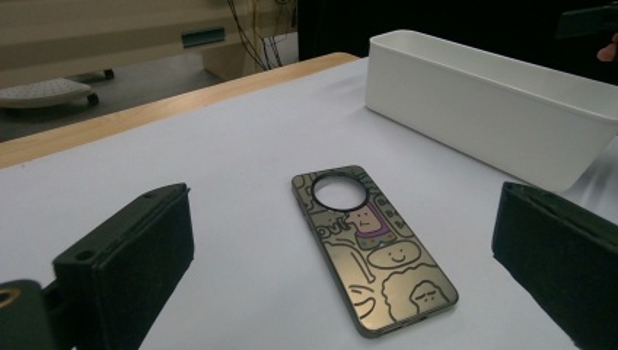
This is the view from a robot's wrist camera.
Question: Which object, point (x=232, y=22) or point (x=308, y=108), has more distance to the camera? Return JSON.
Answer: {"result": "point (x=232, y=22)"}

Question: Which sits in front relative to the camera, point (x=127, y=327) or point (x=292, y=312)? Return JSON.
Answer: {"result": "point (x=127, y=327)"}

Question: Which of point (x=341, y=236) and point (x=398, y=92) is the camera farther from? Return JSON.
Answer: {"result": "point (x=398, y=92)"}

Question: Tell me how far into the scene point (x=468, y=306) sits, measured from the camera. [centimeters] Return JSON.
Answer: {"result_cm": 22.6}

